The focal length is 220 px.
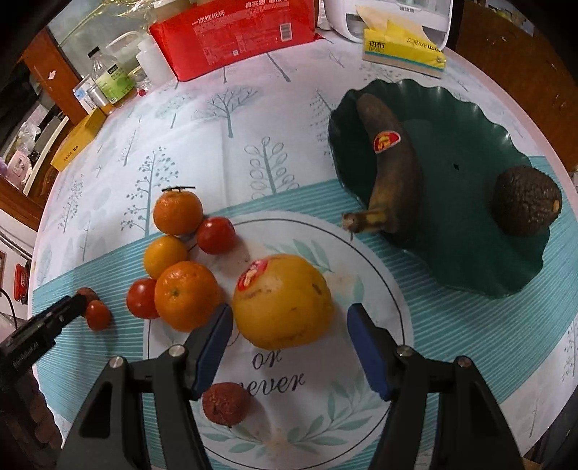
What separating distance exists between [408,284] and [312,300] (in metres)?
0.079

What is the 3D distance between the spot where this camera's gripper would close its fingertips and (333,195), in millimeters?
89

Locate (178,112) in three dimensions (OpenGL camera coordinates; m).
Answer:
(-0.161, 0.198, -0.245)

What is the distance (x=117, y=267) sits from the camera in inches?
6.68

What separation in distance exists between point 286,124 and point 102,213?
0.248 meters

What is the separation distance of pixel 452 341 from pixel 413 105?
0.229 m

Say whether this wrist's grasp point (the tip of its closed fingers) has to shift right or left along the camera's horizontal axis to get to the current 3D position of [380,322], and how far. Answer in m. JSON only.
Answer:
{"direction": "right", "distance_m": 0.057}

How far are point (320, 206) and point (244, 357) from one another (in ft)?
0.387

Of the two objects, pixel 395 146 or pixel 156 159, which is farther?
pixel 156 159

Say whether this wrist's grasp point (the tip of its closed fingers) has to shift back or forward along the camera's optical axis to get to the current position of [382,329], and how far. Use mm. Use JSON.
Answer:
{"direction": "back", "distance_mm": 44}

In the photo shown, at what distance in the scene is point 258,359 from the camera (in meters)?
0.129

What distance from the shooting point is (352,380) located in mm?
117

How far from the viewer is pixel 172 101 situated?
265 millimetres

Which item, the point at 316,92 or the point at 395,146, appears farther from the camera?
the point at 316,92

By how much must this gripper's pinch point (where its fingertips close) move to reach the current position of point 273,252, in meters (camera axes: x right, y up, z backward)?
(-0.012, 0.034, -0.023)

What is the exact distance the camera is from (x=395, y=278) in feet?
0.441

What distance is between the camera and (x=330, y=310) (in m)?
0.103

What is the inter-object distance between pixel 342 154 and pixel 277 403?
0.174 m

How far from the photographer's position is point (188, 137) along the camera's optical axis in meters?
0.215

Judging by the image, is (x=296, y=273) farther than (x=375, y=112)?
No

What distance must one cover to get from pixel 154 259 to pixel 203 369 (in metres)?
0.102

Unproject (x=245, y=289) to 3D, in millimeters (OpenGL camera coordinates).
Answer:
(-20, -18, -98)

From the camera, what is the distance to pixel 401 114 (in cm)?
17.5

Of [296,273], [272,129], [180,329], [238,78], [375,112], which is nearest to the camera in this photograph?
[296,273]

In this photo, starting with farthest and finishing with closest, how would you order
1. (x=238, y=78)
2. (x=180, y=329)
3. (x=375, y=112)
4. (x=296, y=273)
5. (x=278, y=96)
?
(x=238, y=78) > (x=278, y=96) > (x=375, y=112) > (x=180, y=329) > (x=296, y=273)

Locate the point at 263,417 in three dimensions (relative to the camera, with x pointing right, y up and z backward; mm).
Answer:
(-18, -112, -115)

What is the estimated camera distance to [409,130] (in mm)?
168
